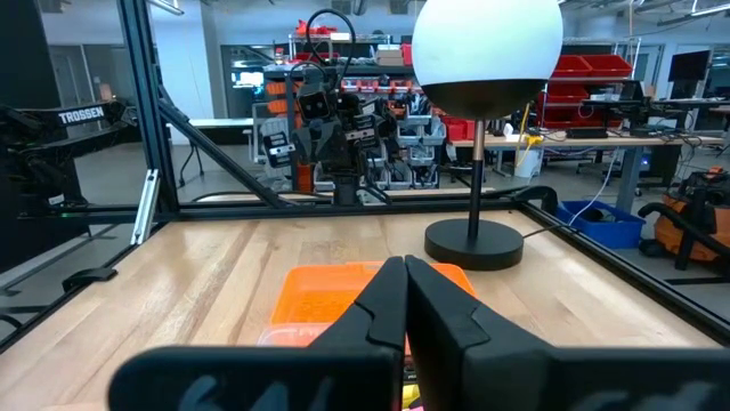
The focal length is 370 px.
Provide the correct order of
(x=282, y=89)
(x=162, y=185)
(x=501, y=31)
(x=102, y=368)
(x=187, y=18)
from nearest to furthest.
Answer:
(x=102, y=368) < (x=501, y=31) < (x=162, y=185) < (x=282, y=89) < (x=187, y=18)

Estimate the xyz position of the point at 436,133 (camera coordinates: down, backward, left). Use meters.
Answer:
(-0.448, -2.227, -0.417)

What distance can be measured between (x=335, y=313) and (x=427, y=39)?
0.358 m

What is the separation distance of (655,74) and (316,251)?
17.802 ft

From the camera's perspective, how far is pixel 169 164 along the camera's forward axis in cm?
71.1

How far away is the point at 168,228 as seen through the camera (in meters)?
0.688

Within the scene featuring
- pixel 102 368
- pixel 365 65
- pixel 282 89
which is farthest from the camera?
pixel 282 89

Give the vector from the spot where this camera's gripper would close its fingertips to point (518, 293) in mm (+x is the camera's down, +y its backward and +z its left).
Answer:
(88, -347, -176)

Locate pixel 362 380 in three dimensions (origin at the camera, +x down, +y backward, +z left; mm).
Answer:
(17, -36, 0)

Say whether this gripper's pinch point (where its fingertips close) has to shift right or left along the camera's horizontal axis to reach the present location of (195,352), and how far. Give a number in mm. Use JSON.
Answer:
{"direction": "left", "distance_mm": 27}

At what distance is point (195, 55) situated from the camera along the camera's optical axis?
14.429ft

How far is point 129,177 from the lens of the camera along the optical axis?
11.146 feet

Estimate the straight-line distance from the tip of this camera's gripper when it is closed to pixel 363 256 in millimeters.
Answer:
464

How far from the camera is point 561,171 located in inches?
154.82

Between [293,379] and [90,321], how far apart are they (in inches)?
19.66

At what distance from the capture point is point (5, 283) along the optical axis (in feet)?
6.875

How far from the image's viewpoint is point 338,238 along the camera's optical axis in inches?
25.00

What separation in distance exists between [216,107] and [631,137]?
168.71 inches

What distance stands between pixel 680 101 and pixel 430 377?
4.198 m

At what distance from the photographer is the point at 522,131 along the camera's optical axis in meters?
2.303

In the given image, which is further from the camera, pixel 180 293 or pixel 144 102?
pixel 144 102

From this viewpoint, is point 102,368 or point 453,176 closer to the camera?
point 102,368

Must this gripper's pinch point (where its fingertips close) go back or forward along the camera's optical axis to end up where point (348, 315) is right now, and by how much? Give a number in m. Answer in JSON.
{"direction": "back", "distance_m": 0.039}

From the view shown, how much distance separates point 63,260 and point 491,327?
3162mm

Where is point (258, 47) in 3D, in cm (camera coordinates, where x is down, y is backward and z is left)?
(-193.6, -445.8, 131.4)

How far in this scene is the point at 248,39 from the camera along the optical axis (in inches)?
175.71

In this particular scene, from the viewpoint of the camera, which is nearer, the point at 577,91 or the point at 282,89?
the point at 282,89
